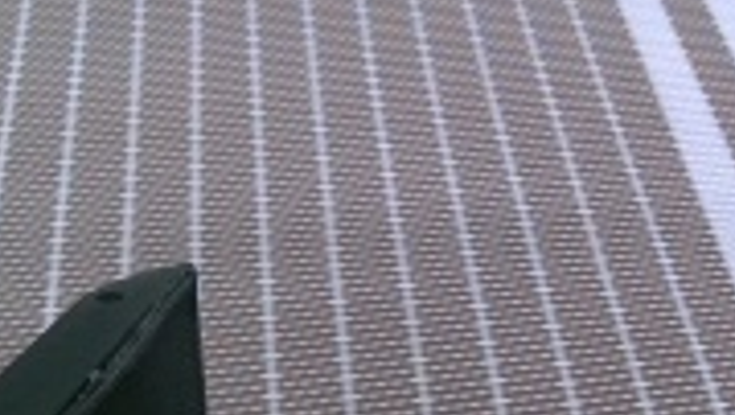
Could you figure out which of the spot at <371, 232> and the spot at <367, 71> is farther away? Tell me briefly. Probably the spot at <367, 71>.
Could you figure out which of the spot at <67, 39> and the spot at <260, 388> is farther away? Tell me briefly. Probably the spot at <67, 39>.
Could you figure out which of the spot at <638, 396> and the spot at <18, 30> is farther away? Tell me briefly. Probably the spot at <18, 30>.
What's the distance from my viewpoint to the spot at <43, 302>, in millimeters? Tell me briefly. It's about 165 millimetres away.
